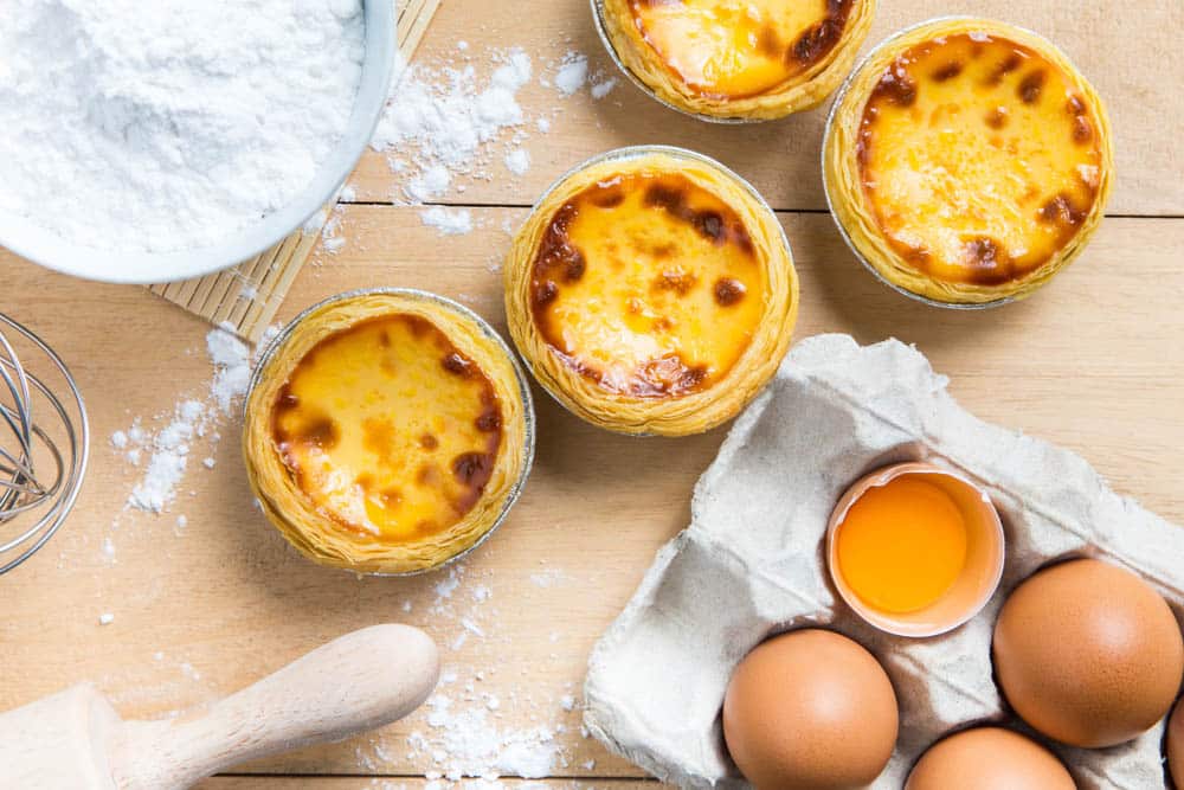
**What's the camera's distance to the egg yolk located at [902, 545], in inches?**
16.1 in

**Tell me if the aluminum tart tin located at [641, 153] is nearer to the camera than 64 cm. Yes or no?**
yes

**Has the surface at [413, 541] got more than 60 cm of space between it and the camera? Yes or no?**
no

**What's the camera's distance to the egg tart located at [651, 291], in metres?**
0.410 m

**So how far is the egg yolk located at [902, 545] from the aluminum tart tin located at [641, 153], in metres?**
0.120 m

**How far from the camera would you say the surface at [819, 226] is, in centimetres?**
43.2 cm

